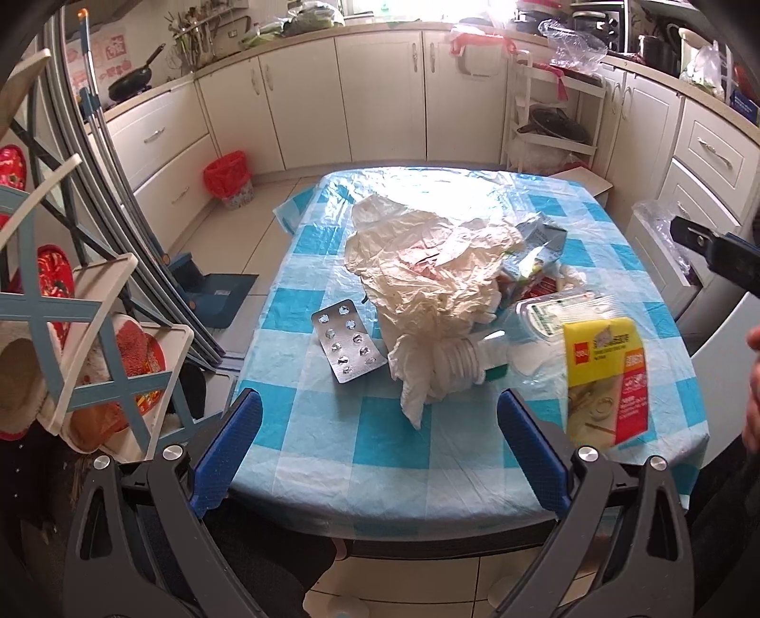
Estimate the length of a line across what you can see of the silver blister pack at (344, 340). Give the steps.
Physical span ≈ 4.3 cm
Edges: (323, 351), (366, 331)
Span in pixels = √((366 − 323)² + (351 − 331)²) = 47 px
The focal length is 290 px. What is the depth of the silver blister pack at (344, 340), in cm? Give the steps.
Distance from the camera = focal length × physical span ÷ span in pixels = 290 × 4.3 ÷ 47 = 26.5 cm
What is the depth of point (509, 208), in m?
0.385
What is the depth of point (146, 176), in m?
0.838
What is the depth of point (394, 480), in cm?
18.2
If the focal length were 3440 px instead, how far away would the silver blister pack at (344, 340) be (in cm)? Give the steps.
Distance from the camera = focal length × physical span ÷ span in pixels = 3440 × 4.3 ÷ 47 = 314.7 cm
